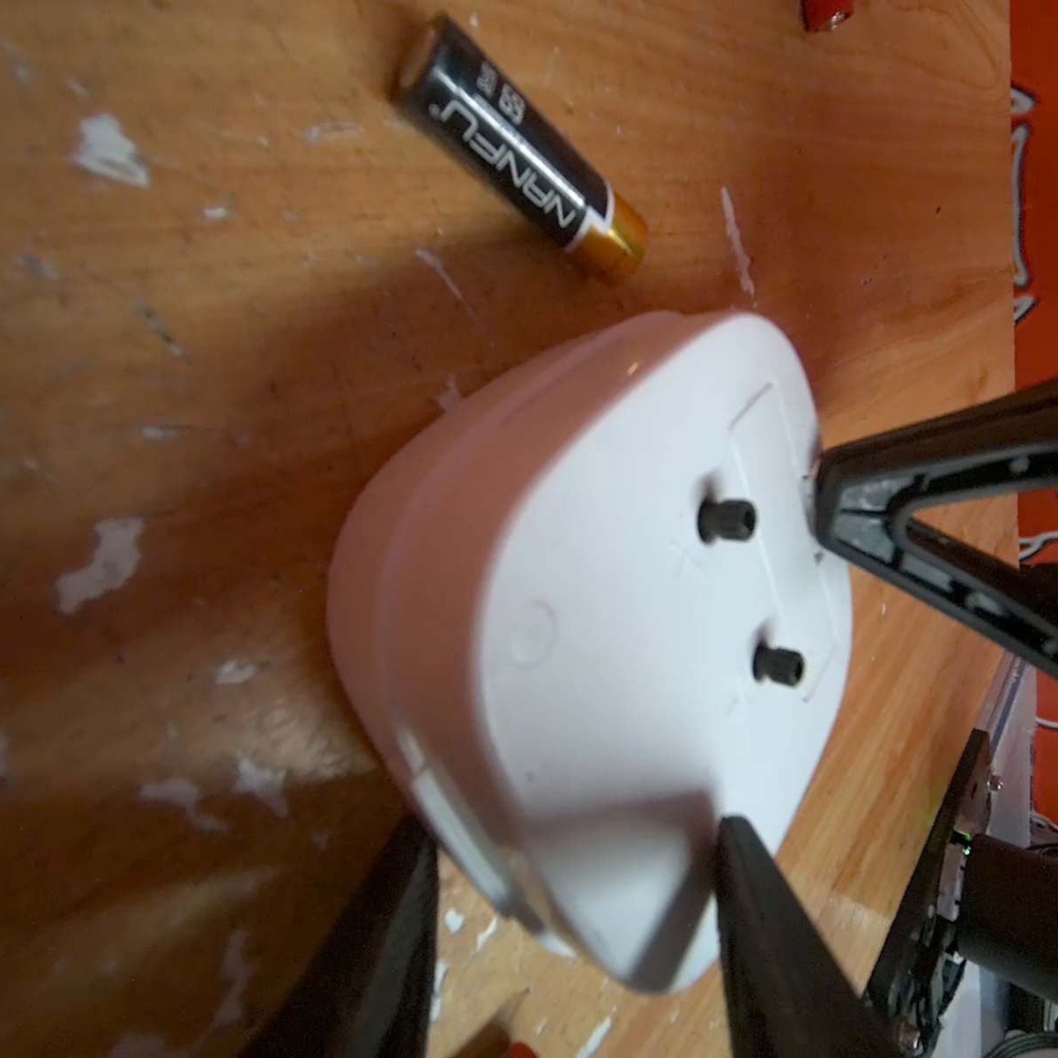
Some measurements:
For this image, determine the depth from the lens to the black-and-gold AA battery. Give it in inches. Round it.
3 inches

